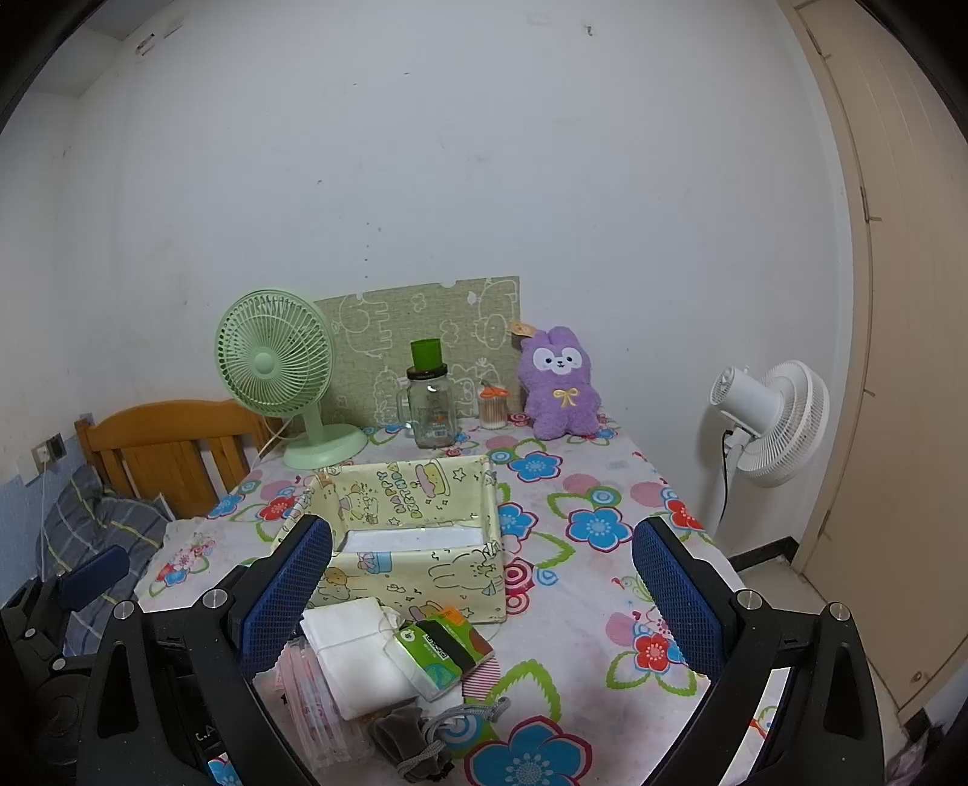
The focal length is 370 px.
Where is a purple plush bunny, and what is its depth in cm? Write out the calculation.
Pixel: (562, 405)
Opposite edges: (527, 389), (590, 377)
Size in pixels = √((590 − 527)² + (389 − 377)²) = 64 px
Real size ≈ 11.9 cm
Distance from the camera = focal length × real size ÷ size in pixels = 370 × 11.9 ÷ 64 = 68.8 cm
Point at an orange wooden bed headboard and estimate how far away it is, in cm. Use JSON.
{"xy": [179, 421], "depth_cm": 73.9}
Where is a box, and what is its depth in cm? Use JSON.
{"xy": [428, 495], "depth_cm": 41.2}
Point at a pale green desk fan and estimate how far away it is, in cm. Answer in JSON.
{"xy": [273, 339], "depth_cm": 49.8}
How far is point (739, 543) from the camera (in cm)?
99.4
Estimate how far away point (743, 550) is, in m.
1.01
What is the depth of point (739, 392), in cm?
61.4
